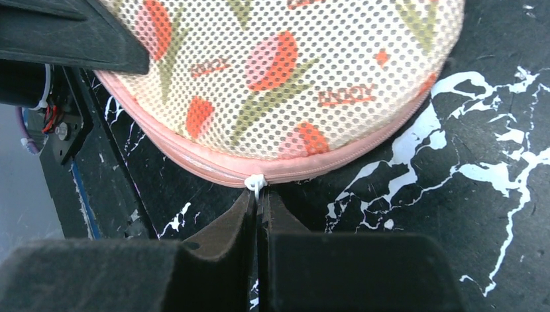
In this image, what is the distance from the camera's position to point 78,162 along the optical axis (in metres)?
0.300

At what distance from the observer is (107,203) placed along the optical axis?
26.4 cm

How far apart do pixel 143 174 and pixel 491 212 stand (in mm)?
228

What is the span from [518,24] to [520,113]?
3.5 centimetres

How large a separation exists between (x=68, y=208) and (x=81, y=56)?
8.91 inches

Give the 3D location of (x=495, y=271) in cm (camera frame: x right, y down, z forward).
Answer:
(8.6, 4.5, 11.1)

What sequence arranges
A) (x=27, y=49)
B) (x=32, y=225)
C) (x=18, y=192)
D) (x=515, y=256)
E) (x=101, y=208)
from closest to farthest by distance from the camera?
(x=515, y=256), (x=27, y=49), (x=101, y=208), (x=32, y=225), (x=18, y=192)

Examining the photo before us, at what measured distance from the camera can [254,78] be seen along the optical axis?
0.131m

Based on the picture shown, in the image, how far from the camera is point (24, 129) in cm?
37.6

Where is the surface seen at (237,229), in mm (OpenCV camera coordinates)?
(-11, 22, 86)

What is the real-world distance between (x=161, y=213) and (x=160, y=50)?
4.90 inches

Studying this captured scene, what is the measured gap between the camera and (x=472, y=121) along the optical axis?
4.66 inches

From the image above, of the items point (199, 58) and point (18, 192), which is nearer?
point (199, 58)

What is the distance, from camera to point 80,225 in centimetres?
28.4

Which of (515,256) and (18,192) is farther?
(18,192)

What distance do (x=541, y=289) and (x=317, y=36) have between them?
129 millimetres

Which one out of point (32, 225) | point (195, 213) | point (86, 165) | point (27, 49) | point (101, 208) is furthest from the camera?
point (32, 225)

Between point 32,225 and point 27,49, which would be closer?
point 27,49

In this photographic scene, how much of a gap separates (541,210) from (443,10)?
0.273 feet

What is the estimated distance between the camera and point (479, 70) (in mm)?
118

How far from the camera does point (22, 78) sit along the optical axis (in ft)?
0.954

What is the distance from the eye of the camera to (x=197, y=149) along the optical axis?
0.140 m

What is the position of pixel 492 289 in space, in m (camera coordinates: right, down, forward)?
(0.085, 0.052, 0.111)
